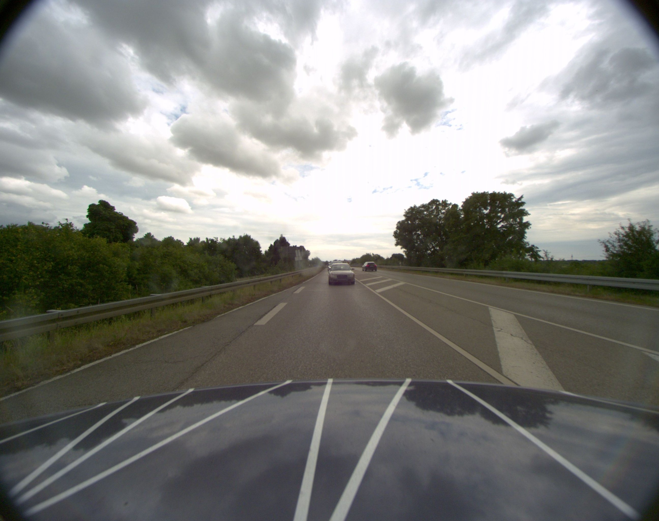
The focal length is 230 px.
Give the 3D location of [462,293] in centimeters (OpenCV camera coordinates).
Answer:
(609, 142, 1068)

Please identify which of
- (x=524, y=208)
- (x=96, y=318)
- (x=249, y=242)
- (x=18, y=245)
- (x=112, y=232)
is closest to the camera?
(x=96, y=318)

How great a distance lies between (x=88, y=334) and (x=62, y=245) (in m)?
13.3

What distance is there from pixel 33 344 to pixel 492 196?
29.5m

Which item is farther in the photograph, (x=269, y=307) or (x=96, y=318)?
(x=269, y=307)

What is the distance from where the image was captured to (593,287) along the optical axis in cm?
848

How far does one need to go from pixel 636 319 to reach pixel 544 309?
5.69 feet

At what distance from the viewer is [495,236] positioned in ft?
71.3

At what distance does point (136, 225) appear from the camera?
21065mm

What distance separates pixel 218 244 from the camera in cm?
5632

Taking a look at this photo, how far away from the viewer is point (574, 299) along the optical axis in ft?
28.1

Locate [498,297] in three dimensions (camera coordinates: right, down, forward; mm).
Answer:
(6909, 1410, 9536)

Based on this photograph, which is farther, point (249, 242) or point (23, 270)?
point (249, 242)

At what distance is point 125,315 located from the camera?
16.7 ft

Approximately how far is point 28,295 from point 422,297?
16290 millimetres

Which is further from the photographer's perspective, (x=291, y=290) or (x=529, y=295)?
(x=291, y=290)

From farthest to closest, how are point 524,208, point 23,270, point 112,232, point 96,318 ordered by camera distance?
1. point 524,208
2. point 112,232
3. point 23,270
4. point 96,318

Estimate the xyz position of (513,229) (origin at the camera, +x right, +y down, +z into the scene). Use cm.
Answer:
(1648, -301, 2087)

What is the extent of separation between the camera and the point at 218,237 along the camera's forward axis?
61220 millimetres

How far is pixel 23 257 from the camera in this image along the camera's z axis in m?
9.51

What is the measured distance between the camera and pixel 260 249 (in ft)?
169

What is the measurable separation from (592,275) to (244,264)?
5142 cm

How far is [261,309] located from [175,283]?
44.7 feet
